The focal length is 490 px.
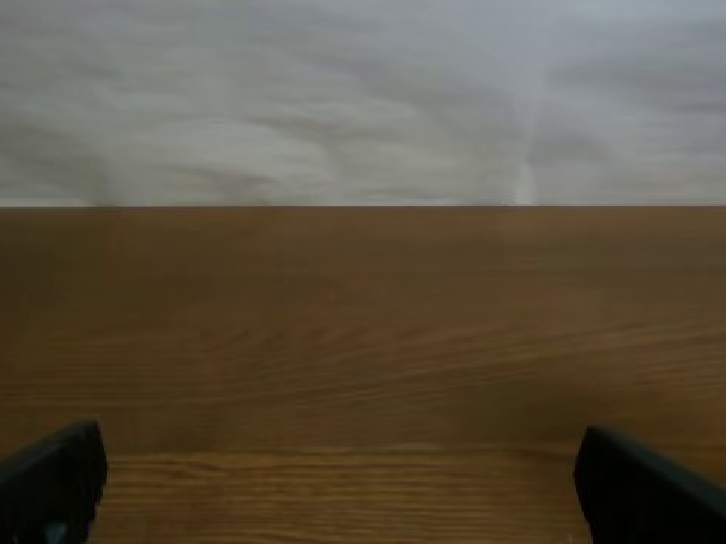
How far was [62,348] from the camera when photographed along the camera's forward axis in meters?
0.377

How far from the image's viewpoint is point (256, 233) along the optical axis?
566 mm

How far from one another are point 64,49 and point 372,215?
15.72 inches

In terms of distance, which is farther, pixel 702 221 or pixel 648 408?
pixel 702 221

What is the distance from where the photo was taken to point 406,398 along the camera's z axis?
1.144 feet

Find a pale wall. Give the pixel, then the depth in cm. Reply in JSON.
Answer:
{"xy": [345, 91], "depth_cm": 57.5}

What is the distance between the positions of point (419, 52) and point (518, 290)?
0.959 feet

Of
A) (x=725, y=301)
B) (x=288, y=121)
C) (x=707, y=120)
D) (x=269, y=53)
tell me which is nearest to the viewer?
(x=725, y=301)

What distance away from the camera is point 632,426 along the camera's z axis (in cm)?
33.4

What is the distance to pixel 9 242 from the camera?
0.525 metres

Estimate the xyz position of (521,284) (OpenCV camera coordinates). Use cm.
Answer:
(15.4, 1.3, 48.9)

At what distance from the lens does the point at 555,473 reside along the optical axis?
0.300 meters

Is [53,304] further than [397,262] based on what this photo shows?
No

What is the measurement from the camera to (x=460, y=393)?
1.168ft

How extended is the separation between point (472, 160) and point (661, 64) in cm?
23.6

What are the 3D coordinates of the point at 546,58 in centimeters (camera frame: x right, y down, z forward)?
(21.0, -24.6, 57.5)

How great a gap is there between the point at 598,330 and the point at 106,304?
0.433 meters

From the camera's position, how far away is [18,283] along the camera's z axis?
0.455 meters
